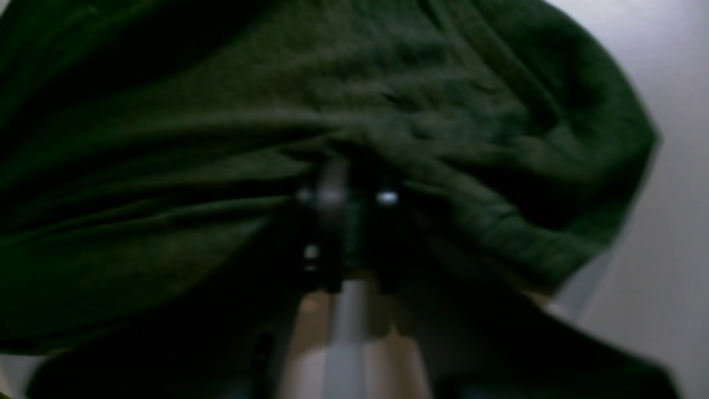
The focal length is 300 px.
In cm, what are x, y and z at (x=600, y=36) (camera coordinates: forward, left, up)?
(10.4, -8.5, 5.7)

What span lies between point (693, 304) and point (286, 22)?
166 mm

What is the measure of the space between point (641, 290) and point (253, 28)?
163 mm

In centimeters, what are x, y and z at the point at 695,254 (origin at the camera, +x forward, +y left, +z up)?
(9.2, -10.6, -1.7)

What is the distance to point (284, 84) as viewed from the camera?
0.114 m

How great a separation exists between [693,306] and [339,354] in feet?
0.380

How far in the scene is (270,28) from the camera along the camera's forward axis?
116 millimetres

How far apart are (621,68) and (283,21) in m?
0.119

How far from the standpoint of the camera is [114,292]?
11.1cm

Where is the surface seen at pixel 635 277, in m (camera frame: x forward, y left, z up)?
(0.096, -0.089, -0.025)

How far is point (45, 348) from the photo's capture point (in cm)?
11.6

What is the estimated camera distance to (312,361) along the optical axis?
0.118 metres

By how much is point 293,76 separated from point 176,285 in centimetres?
8.8

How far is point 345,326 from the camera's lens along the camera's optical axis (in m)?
0.115

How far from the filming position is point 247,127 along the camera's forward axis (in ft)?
0.369

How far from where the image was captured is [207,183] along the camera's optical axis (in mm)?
113

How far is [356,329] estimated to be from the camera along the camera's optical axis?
0.114m
